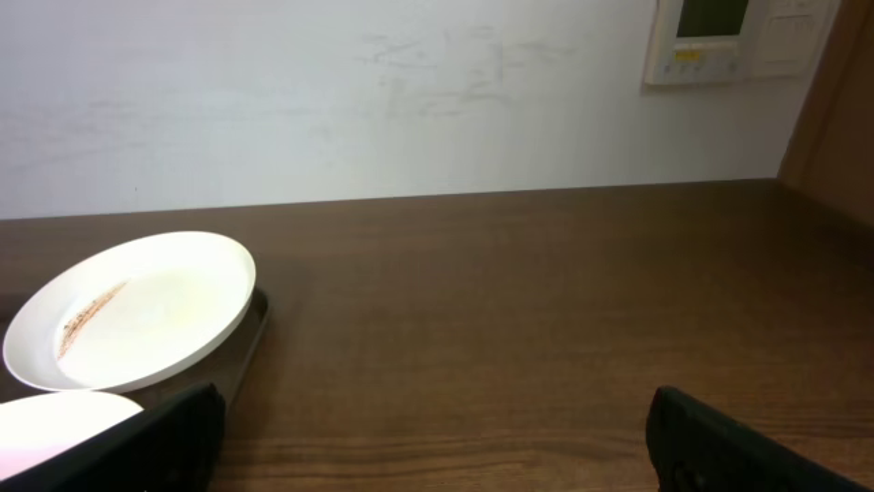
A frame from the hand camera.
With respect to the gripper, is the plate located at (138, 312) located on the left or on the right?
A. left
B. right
A. left
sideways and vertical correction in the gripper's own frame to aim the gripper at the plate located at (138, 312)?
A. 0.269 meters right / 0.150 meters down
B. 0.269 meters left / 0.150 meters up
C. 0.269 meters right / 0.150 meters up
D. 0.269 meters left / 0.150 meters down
D. 0.269 meters left / 0.150 meters down
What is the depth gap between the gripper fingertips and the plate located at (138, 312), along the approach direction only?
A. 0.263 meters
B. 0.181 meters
A. 0.263 meters
